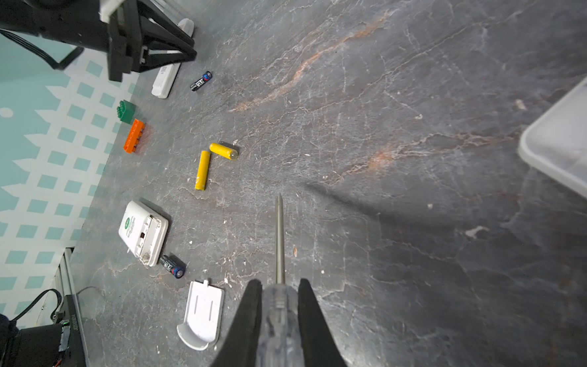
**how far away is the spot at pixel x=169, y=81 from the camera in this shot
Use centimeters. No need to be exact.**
Around 38 cm

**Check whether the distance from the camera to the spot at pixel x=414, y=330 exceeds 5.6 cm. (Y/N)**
Y

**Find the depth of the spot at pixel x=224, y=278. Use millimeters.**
Around 199 mm

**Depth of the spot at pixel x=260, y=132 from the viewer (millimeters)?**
Around 215 mm

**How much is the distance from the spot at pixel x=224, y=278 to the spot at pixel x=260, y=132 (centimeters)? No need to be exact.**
Around 13 cm

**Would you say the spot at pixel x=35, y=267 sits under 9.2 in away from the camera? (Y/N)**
N

